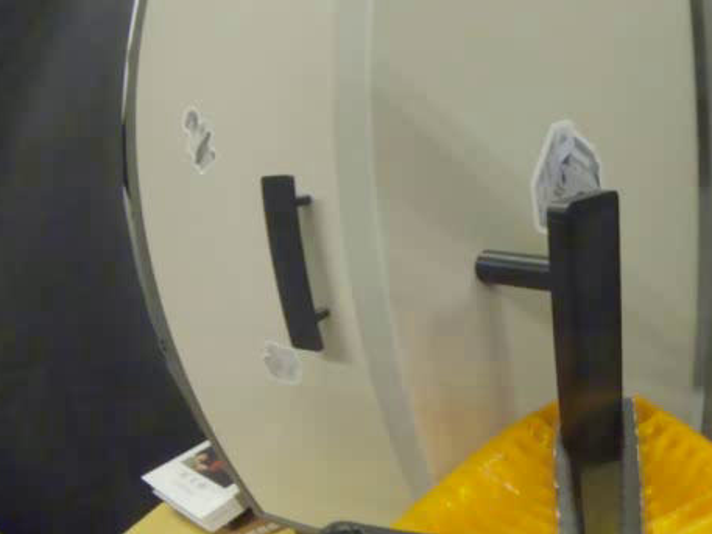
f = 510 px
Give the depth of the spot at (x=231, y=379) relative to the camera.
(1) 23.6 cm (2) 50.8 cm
2
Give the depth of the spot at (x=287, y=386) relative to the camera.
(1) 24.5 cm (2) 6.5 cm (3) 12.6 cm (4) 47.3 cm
4
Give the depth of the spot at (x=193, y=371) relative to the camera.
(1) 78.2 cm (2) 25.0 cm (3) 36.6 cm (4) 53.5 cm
4
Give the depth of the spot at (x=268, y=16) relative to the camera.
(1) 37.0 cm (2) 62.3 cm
1
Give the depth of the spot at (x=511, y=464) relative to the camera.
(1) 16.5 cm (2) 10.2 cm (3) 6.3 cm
2
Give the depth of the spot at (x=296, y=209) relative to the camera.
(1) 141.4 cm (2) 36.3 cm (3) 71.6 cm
2
